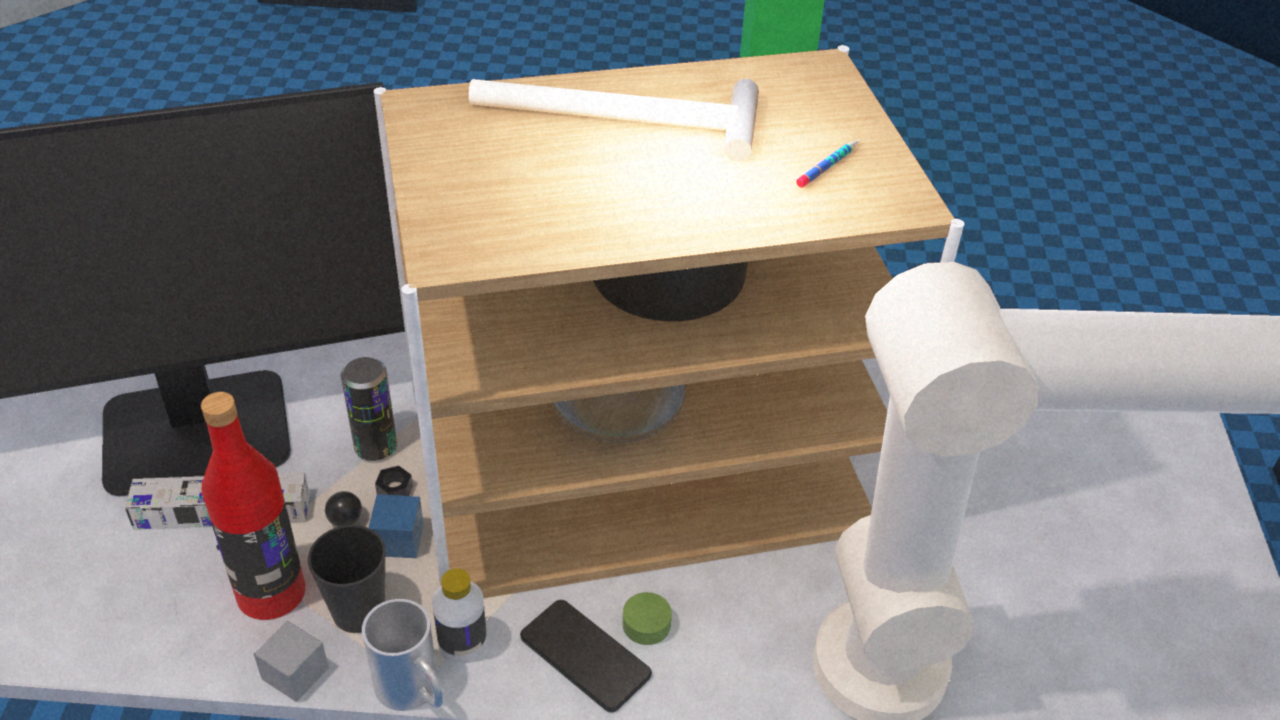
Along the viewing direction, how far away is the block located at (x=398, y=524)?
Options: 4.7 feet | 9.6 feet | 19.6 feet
4.7 feet
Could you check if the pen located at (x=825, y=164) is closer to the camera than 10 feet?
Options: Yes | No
Yes
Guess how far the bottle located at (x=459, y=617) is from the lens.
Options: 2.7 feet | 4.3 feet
4.3 feet
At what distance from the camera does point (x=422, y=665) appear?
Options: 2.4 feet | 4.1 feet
4.1 feet
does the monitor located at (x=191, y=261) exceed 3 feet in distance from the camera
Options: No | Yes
Yes
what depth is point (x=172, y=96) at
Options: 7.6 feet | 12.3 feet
12.3 feet
